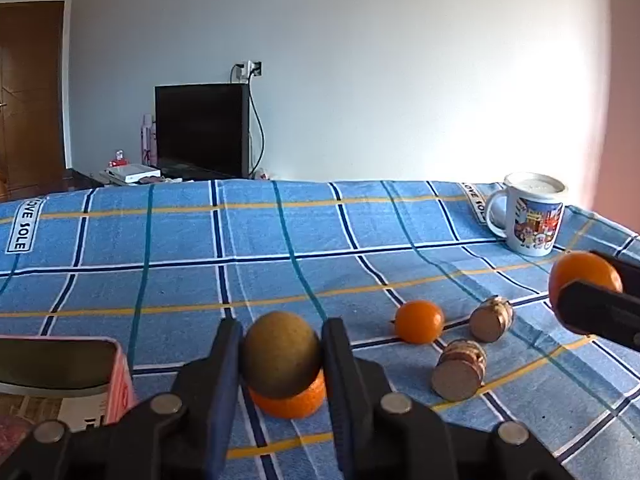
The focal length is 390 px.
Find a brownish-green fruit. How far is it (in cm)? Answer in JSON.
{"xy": [279, 354], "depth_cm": 10.6}
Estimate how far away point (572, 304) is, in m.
0.118
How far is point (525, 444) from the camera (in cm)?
5.9
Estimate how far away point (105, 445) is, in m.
0.069
